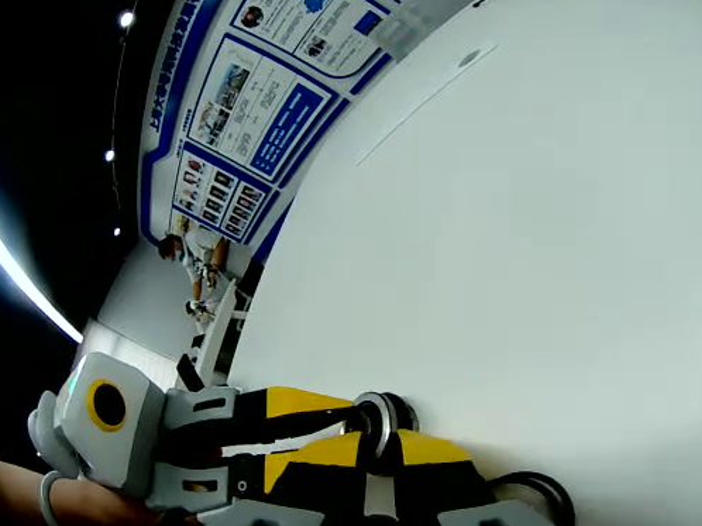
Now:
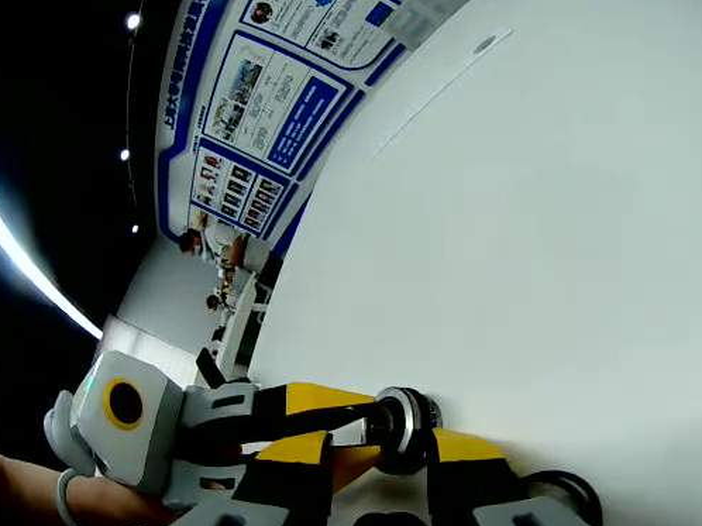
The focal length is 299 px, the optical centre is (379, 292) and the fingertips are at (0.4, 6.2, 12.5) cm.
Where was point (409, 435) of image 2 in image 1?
[386, 438]
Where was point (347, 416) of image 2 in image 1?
[326, 420]
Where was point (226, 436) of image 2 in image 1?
[207, 439]
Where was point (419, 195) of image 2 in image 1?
[400, 206]
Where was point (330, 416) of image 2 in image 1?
[310, 420]
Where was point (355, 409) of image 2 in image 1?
[334, 413]
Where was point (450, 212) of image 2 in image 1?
[430, 223]
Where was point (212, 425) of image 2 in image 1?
[193, 427]
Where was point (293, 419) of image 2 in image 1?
[274, 422]
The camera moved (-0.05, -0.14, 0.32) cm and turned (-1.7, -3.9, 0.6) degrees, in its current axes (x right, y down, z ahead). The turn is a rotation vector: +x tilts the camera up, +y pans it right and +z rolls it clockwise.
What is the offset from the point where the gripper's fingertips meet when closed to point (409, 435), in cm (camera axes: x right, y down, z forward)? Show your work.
In image 1: (386, 438)
Lens distortion: small
With the camera's turn undone = (386, 438) rotated by (1.7, 3.9, -0.6) degrees = (408, 428)
Disparity in y = 428 - 435 = -7 px, too small to triangulate
Depth by eye ≈ 12.0 cm
Right of the camera ≈ 1.3 cm
Down from the camera ≈ 6.2 cm
Offset = (right, down, depth) - fingertips = (1.3, 6.2, 12.0) - (0.4, 6.2, 12.5) = (0.9, 0.0, -0.5) cm
Between the fingers? yes
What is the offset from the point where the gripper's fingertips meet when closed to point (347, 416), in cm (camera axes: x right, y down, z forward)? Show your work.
In image 1: (326, 420)
Lens distortion: small
With the camera's turn undone = (326, 420) rotated by (1.7, 3.9, -0.6) degrees = (349, 409)
Disparity in y = 409 - 416 = -7 px, too small to triangulate
Depth by eye ≈ 14.1 cm
Right of the camera ≈ -1.6 cm
Down from the camera ≈ 6.3 cm
Offset = (right, down, depth) - fingertips = (-1.6, 6.3, 14.1) - (0.4, 6.2, 12.5) = (-2.0, 0.1, 1.6) cm
Between the fingers? no
